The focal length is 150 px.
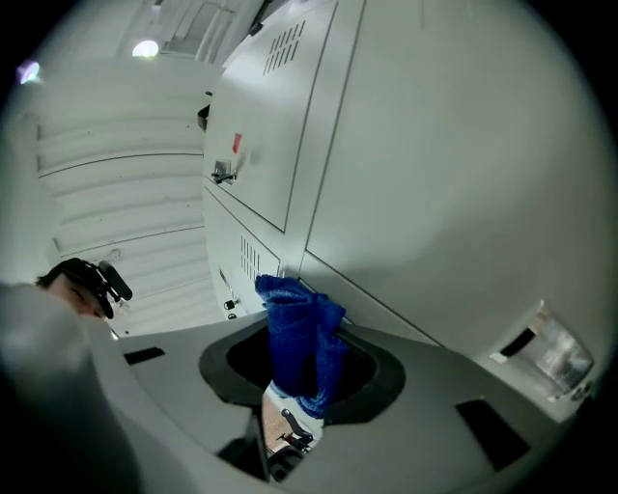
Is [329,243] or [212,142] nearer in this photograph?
[329,243]

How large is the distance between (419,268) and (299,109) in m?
0.14

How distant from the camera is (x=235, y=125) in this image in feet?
0.58

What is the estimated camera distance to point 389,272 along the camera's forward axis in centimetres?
7.7

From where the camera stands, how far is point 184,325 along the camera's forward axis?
1631 millimetres

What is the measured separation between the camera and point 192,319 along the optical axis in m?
1.71

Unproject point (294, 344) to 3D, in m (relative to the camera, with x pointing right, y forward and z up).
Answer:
(-0.008, 0.077, -0.060)

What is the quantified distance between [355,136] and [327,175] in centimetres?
3.0

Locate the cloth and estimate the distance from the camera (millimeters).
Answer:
(300, 333), 79 millimeters

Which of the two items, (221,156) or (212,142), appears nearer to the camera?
(221,156)

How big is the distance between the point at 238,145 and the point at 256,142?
5.7cm

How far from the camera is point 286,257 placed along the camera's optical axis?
5.66 inches

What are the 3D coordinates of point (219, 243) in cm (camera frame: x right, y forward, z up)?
(-22.6, 33.9, 0.0)

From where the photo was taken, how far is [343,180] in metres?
0.09

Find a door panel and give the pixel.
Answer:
(454, 184)

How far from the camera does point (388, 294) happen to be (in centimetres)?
7.9

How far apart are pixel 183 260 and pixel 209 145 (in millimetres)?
1600

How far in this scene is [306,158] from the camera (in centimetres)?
10.2

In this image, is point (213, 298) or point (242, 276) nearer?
point (242, 276)
